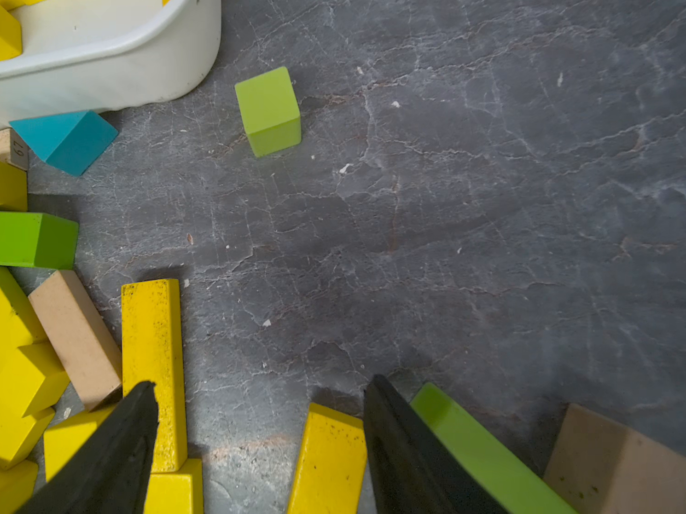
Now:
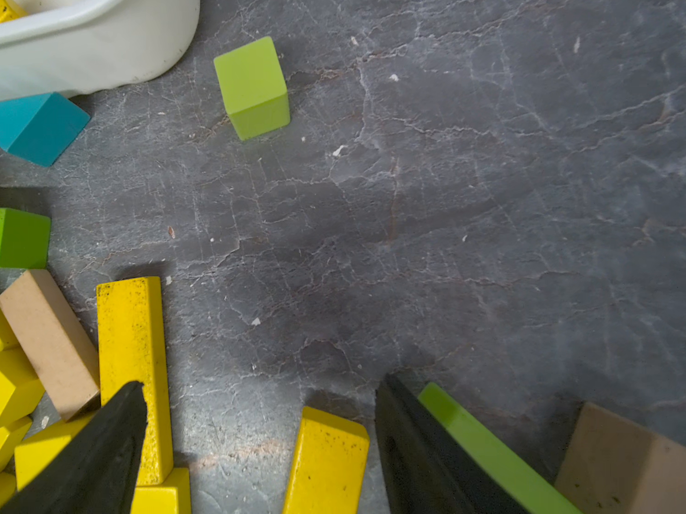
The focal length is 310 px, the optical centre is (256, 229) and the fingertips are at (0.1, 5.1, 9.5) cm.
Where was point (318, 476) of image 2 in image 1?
[323, 465]
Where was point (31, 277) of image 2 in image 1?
[60, 277]
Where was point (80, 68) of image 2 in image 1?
[114, 89]
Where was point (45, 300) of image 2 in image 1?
[73, 298]
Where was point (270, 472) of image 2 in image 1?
[278, 464]
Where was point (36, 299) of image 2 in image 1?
[64, 297]
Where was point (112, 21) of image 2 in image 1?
[146, 50]
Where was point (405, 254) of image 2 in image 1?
[405, 263]
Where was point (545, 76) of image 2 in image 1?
[532, 106]
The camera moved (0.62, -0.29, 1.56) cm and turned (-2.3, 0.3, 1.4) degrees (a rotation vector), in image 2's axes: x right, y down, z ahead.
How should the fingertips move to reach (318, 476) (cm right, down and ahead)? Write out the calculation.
Match in image 1: (323, 465)
Lens distortion: small
Without the rotation = (323, 465) rotated by (2.3, -0.3, -1.4) degrees = (325, 444)
Shift in y = 444 - 476 = -32 px
Pixels from centre = 444 - 229 = 215 px
Depth = (focal length * move down - pixels from centre * move ahead) / shift = (310 * (-0.29) - 215 * 1.56) / (-32) = (-89.9 - 335.4) / (-32) = -425.3 / (-32) = 13.3 cm
Right of the camera: about 2.7 cm
Down from the camera: about 9.9 cm
From the fingertips = (right, down, depth) - fingertips = (2.7, 9.9, 13.3) - (0.1, 5.1, 9.5) = (2.6, 4.8, 3.8) cm
Between the fingers? no
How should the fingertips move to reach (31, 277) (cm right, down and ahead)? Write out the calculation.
Match in image 1: (60, 277)
Lens distortion: small
Without the rotation = (60, 277) rotated by (2.3, -0.3, -1.4) degrees = (60, 269)
Shift in x = 60 - 31 = 29 px
Pixels from centre = 60 - 256 = -196 px
Depth = (focal length * move right - pixels from centre * move ahead) / shift = (310 * 0.62 - (-196) * 1.56) / 29 = (192.2 - (-305.76)) / 29 = 497.96 / 29 = 17.2 cm
Right of the camera: about -12.5 cm
Down from the camera: about 2.5 cm
From the fingertips = (right, down, depth) - fingertips = (-12.5, 2.5, 17.2) - (0.1, 5.1, 9.5) = (-12.6, -2.6, 7.7) cm
Between the fingers? no
